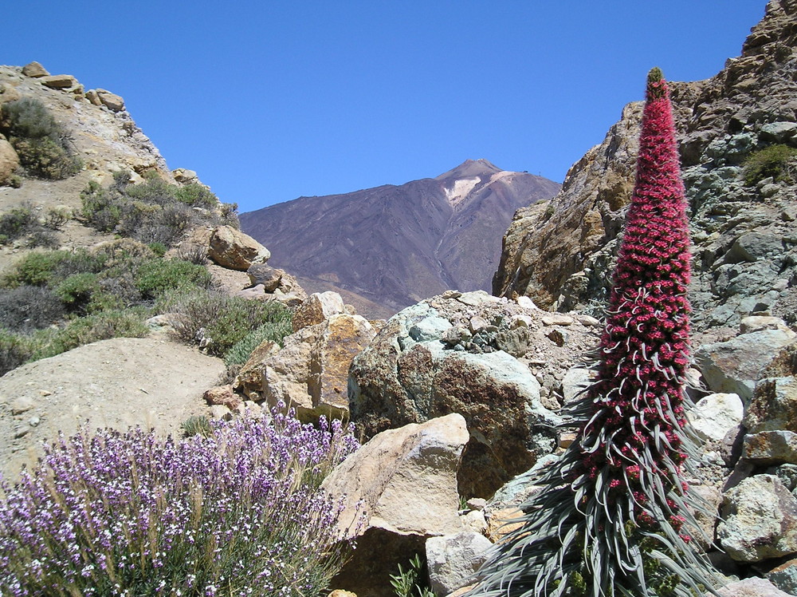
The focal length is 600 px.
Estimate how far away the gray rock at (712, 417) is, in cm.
333.4
